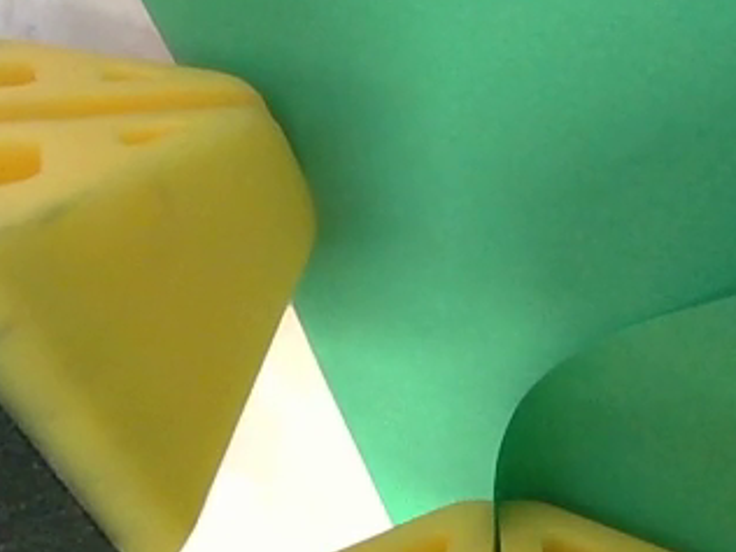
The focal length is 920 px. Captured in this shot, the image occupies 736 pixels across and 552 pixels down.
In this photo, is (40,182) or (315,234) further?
(315,234)

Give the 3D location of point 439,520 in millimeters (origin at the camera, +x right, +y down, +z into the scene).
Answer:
(7, 22, 86)

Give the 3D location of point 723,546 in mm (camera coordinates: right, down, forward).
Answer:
(30, 23, 75)

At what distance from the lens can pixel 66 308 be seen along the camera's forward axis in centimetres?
7.1

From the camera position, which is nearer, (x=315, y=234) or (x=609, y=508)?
(x=609, y=508)

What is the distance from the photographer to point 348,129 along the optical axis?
9.4 cm

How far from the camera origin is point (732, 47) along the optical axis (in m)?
0.062

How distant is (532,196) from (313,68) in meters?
0.029

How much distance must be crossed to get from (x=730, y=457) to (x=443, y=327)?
3.3cm

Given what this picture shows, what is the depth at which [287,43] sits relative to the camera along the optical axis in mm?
96

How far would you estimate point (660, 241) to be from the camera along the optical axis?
72 millimetres

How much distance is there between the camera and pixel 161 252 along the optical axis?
0.258 feet

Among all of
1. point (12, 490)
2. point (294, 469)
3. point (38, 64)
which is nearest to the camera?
point (12, 490)

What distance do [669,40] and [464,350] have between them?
0.040 meters

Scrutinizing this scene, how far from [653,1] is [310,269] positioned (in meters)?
0.056

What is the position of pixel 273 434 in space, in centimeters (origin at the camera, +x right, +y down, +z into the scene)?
(-1.2, 2.1, 12.9)

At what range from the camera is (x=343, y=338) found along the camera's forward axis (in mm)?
109

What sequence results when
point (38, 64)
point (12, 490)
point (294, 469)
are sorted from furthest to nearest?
point (294, 469) → point (38, 64) → point (12, 490)

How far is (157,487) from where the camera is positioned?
78 mm

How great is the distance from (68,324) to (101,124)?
0.94 inches

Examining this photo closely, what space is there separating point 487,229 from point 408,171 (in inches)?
0.41

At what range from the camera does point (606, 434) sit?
8.1 cm
